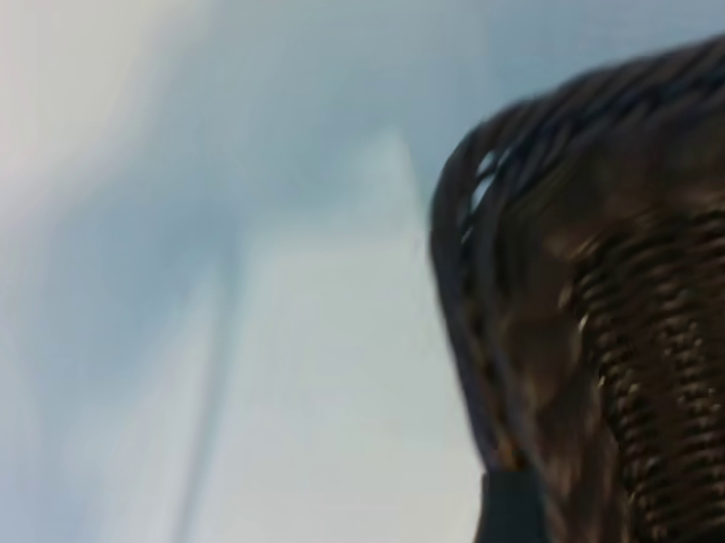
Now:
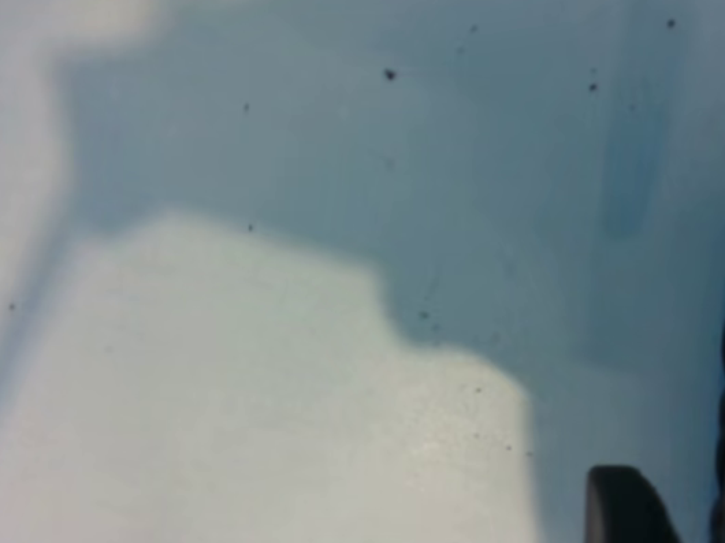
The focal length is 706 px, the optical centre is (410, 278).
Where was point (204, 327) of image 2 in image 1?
[345, 350]
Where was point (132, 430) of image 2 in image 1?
[318, 414]
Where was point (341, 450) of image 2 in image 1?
[425, 405]
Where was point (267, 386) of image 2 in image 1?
[380, 376]
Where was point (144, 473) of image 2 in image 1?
[328, 439]
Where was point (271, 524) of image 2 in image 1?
[398, 457]
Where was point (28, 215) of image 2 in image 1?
[258, 312]
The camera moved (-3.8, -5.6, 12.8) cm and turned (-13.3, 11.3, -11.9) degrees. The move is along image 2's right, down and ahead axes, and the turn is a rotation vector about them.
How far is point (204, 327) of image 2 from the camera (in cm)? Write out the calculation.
Same point in image 1: (345, 350)
Lens distortion: small
With the camera's turn undone = (345, 350) rotated by (13.3, -11.3, 11.9) degrees = (203, 155)
Shift in y = 155 - 327 = -172 px
Pixels from centre = 155 - 278 = -123 px
Depth = (focal length · move down - pixels from centre · move ahead) / shift = (706 · (-5.6) - (-123) · 12.8) / (-172) = (-3953.6 - (-1574.4)) / (-172) = -2379.2 / (-172) = 13.8 cm
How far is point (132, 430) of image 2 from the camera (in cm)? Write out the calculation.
Same point in image 1: (318, 414)
Lens distortion: small
With the camera's turn undone = (318, 414) rotated by (13.3, -11.3, 11.9) degrees = (163, 214)
Shift in y = 214 - 430 = -216 px
Pixels from centre = 214 - 278 = -64 px
Depth = (focal length · move down - pixels from centre · move ahead) / shift = (706 · (-5.6) - (-64) · 12.8) / (-216) = (-3953.6 - (-819.2)) / (-216) = -3134.4 / (-216) = 14.5 cm
